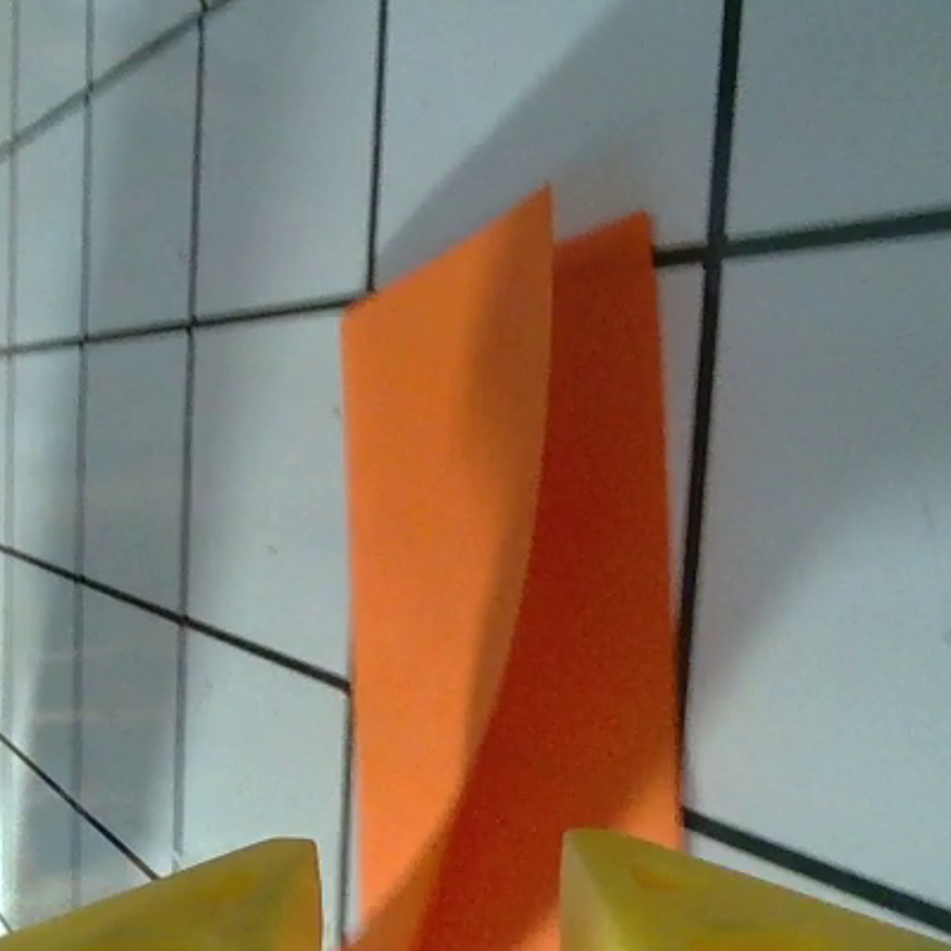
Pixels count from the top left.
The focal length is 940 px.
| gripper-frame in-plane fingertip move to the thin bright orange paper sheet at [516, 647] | Right by 0.019 metres / down by 0.037 metres. |
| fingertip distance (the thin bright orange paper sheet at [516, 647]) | 0.109 metres. |
